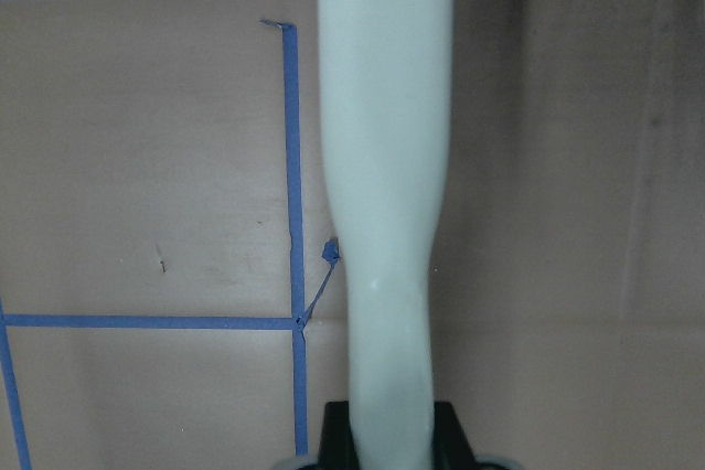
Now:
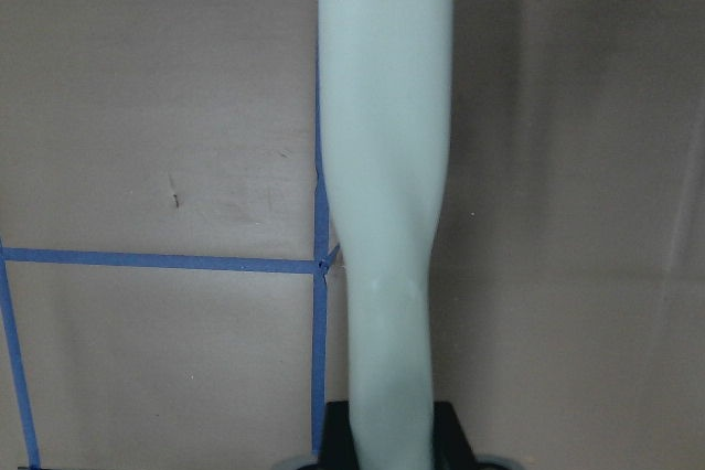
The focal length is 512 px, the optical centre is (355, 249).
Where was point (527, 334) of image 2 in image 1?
[495, 380]
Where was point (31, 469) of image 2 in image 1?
out of view
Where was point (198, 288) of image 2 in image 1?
[185, 346]
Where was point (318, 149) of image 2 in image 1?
[291, 216]
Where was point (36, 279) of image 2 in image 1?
[35, 342]
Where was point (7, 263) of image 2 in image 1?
[8, 328]
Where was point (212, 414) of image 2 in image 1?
[202, 464]
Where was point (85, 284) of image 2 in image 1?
[80, 345]
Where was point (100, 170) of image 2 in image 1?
[93, 241]
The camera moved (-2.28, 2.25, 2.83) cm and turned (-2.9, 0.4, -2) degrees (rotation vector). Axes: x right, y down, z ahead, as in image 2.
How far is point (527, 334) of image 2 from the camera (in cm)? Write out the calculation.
In image 1: (495, 380)
Lens distortion: small
Without the rotation = (495, 380) rotated by (2.9, -0.4, 2) degrees = (485, 357)
Parallax in x = 485 - 527 = -42 px
Pixels from centre = 485 - 355 = 130 px
Depth = (focal length × move right - pixels from centre × move ahead) / parallax = (512 × (-2.28) - 130 × 2.83) / (-42) = (-1167.36 - 367.9) / (-42) = -1535.26 / (-42) = 36.6 cm
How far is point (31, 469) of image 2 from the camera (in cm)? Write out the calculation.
In image 1: out of view, so can't triangulate
Estimated depth ≈ 42.8 cm
